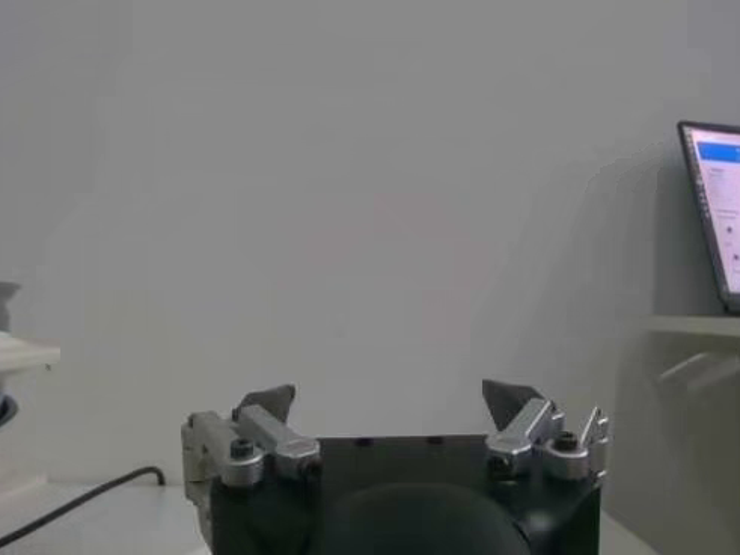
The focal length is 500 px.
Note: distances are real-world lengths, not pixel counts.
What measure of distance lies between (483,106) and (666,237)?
0.988 feet

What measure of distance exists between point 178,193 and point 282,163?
128 mm

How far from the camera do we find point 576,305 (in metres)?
0.636

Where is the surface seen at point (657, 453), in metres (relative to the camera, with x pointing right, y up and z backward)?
(0.373, -0.227, -0.628)

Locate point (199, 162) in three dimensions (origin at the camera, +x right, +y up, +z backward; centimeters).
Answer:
(-20.3, 13.7, -59.7)

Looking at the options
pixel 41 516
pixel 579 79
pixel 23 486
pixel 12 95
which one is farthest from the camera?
pixel 579 79

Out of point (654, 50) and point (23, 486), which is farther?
point (654, 50)

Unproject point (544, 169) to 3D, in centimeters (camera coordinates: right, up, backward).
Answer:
(22.7, 13.9, -64.2)

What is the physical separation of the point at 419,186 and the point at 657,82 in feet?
1.187

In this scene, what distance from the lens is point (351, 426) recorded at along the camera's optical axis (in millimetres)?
599

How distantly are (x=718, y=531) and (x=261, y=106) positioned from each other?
792 mm

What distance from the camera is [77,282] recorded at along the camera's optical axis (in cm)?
58.0

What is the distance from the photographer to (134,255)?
58.7 centimetres

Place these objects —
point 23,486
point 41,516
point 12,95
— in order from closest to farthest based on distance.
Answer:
point 23,486
point 41,516
point 12,95

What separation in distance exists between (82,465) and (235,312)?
247 mm

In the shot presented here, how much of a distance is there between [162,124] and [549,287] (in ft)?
1.696

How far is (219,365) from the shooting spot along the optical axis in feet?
1.936

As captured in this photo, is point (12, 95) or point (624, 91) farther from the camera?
point (624, 91)

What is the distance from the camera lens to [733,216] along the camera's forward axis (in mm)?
579

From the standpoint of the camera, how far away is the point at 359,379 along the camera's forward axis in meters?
0.604

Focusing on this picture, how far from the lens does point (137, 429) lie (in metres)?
0.577

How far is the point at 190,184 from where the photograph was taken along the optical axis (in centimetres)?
59.6

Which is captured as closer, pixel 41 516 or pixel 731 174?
pixel 41 516
